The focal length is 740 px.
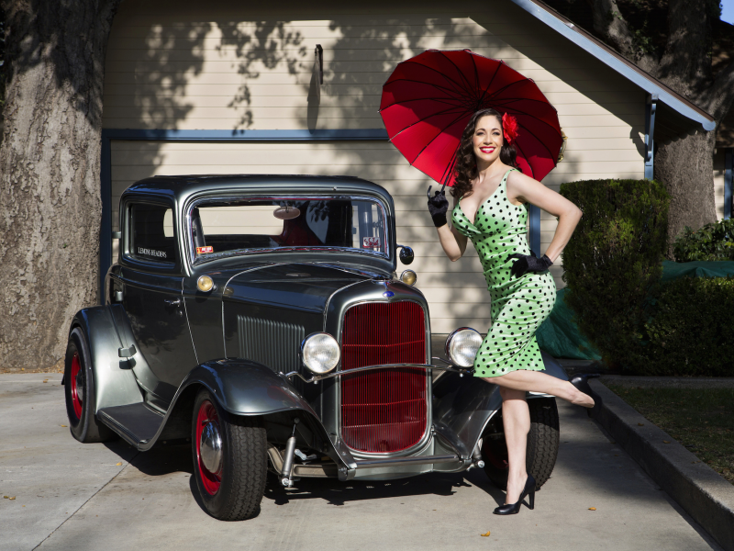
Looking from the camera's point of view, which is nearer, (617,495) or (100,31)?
(617,495)

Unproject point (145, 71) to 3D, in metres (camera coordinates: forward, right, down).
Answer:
(9.72, -2.91, -2.68)

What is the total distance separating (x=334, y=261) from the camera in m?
4.62

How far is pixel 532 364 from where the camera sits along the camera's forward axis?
377 cm

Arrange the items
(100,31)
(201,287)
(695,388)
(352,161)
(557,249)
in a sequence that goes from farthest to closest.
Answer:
1. (352,161)
2. (100,31)
3. (695,388)
4. (201,287)
5. (557,249)

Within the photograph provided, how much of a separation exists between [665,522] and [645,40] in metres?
9.04

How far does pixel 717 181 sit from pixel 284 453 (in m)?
10.2

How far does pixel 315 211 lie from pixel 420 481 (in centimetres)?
180

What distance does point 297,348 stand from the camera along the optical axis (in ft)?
12.7

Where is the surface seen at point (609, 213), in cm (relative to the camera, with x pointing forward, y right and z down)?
(677, 222, -57)

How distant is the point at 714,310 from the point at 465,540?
4365 mm

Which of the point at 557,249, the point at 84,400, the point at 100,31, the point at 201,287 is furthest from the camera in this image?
the point at 100,31

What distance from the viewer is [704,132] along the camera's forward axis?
32.5 feet

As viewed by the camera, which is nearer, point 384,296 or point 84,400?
point 384,296

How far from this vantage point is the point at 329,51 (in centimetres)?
969

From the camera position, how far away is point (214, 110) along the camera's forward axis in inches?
383

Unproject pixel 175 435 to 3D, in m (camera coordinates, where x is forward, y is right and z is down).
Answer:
(4.14, -1.07, 0.89)

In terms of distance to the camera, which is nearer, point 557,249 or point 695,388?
point 557,249

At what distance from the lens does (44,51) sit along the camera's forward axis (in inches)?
309

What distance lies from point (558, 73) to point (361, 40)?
2559 mm

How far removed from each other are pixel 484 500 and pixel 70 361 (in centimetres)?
322

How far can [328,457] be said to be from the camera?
153 inches

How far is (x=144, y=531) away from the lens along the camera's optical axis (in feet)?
11.8
